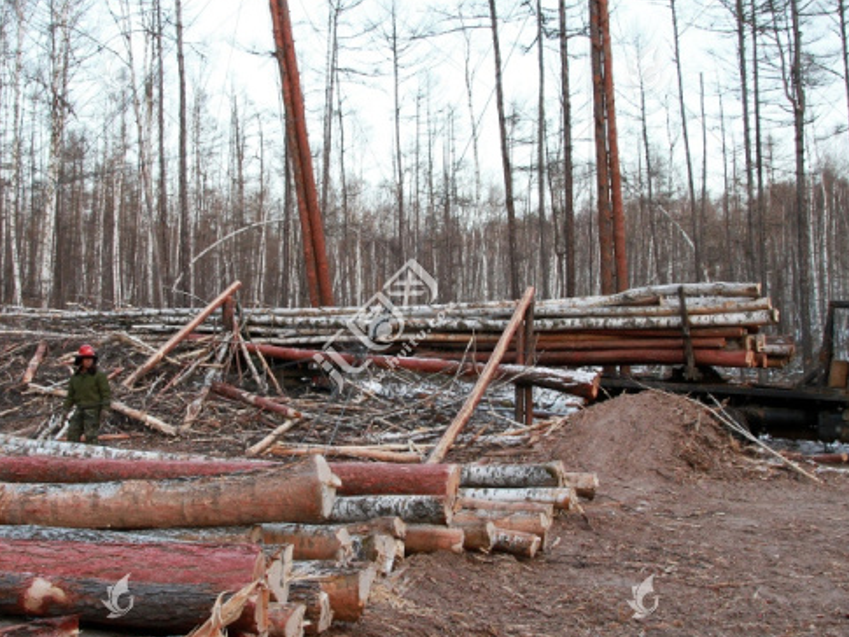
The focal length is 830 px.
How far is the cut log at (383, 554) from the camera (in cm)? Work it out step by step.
Opposite edges: (357, 553), (404, 553)
Actual span ≈ 30.9 cm
Span in pixels = 404 - 357 = 47 px
Depth = focal length · actual span / span in pixels = 830 · 30.9 / 47 = 545.7 cm
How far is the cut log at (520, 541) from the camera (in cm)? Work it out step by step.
Opposite edges: (495, 539), (540, 547)
Actual span ≈ 34.7 cm
Span in pixels = √((540 - 495)² + (547 - 539)²) = 46 px
Depth = focal length · actual span / span in pixels = 830 · 34.7 / 46 = 626.1 cm
